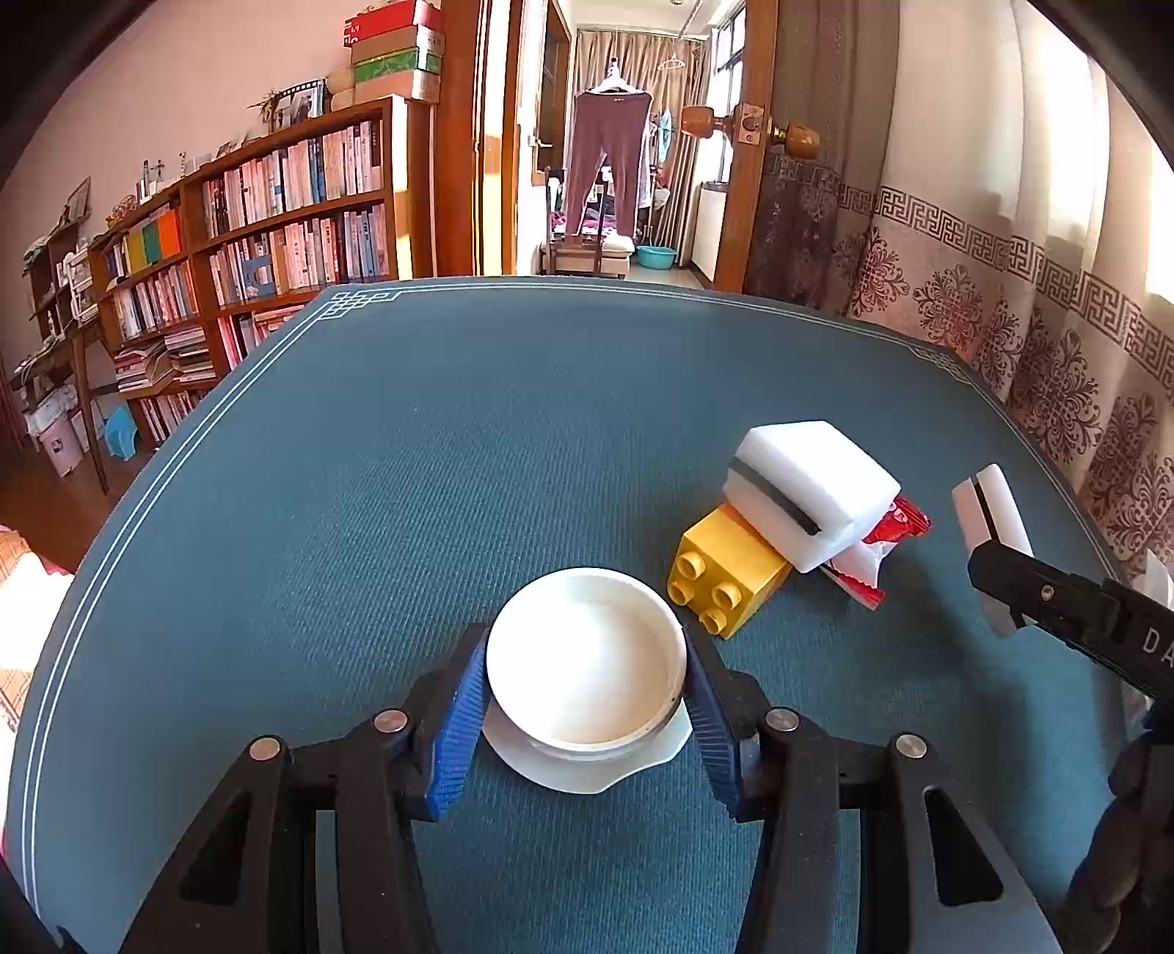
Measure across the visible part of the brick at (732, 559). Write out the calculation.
Physical size ≈ 3.6 cm
Edges: (686, 607), (757, 534)
Apparent size = sqrt((757 - 686)^2 + (607 - 534)^2) = 102 px
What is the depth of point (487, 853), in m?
0.100
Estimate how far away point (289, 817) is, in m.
0.050
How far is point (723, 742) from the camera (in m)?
0.076
